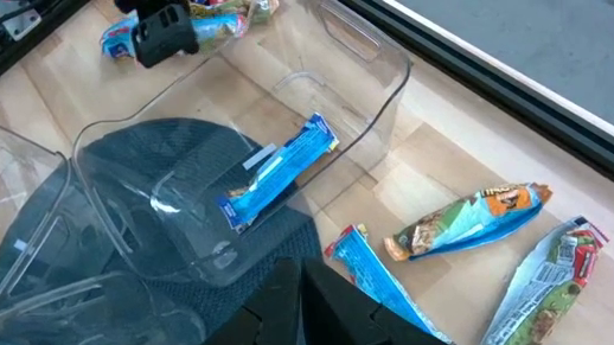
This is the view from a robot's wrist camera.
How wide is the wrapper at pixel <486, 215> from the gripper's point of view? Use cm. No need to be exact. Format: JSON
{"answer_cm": 4}
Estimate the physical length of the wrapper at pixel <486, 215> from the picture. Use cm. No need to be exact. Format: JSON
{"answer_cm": 13}
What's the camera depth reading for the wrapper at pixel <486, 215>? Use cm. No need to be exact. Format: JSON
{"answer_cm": 31}
